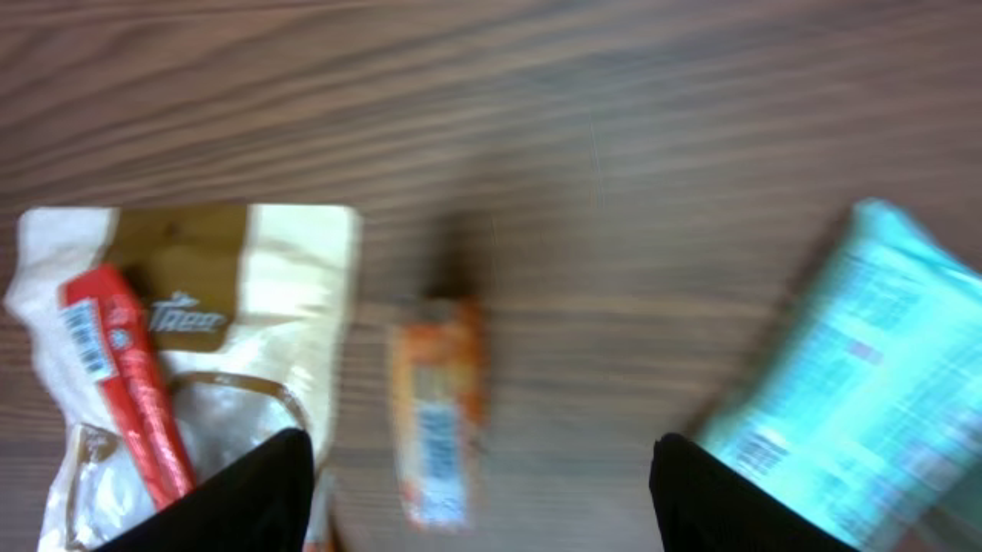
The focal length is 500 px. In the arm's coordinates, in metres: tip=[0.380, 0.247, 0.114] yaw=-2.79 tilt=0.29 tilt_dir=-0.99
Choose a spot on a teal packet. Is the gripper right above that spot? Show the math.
Teal packet: at (850, 437)
Going straight down, the gripper lands at: (507, 314)
Error right in the picture ~ 0.131 m
Error up in the picture ~ -0.040 m
Picture right, in the arm's axes = (cos(yaw), sin(yaw)) = (cos(-2.79), sin(-2.79)) = (-0.939, -0.344)
Picture up, in the arm's axes = (-sin(yaw), cos(yaw)) = (0.344, -0.939)
Move = error right * picture right + error up * picture up = 0.131 * (-0.939, -0.344) + (-0.040) * (0.344, -0.939) = (-0.137, -0.008) m
Target = tip + move = (0.380, 0.247) + (-0.137, -0.008) = (0.243, 0.239) m
Length of the move = sqrt((-0.137)**2 + (-0.008)**2) = 0.137 m
Lined up (within 0.02 m)? 0.137 >= 0.02, so no
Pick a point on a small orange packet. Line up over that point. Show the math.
Small orange packet: at (434, 331)
Going straight down, the gripper lands at: (507, 314)
Error right in the picture ~ -0.023 m
Error up in the picture ~ 0.005 m (measured parallel to the ground, though from here the point appears below the landing spot)
Picture right, in the arm's axes = (cos(yaw), sin(yaw)) = (cos(-2.79), sin(-2.79)) = (-0.939, -0.344)
Picture up, in the arm's axes = (-sin(yaw), cos(yaw)) = (0.344, -0.939)
Move = error right * picture right + error up * picture up = -0.023 * (-0.939, -0.344) + 0.005 * (0.344, -0.939) = (0.023, 0.003) m
Target = tip + move = (0.380, 0.247) + (0.023, 0.003) = (0.403, 0.250) m
Length of the move = sqrt(0.023**2 + 0.003**2) = 0.023 m
Lined up already (within 0.02 m)? 0.023 >= 0.02, so no
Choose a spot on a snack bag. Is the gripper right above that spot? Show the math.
Snack bag: at (233, 269)
Going straight down, the gripper lands at: (507, 314)
Error right in the picture ~ -0.114 m
Error up in the picture ~ 0.020 m
Picture right, in the arm's axes = (cos(yaw), sin(yaw)) = (cos(-2.79), sin(-2.79)) = (-0.939, -0.344)
Picture up, in the arm's axes = (-sin(yaw), cos(yaw)) = (0.344, -0.939)
Move = error right * picture right + error up * picture up = -0.114 * (-0.939, -0.344) + 0.020 * (0.344, -0.939) = (0.114, 0.020) m
Target = tip + move = (0.380, 0.247) + (0.114, 0.020) = (0.494, 0.267) m
Length of the move = sqrt(0.114**2 + 0.020**2) = 0.116 m
Lined up (within 0.02 m)? 0.116 >= 0.02, so no
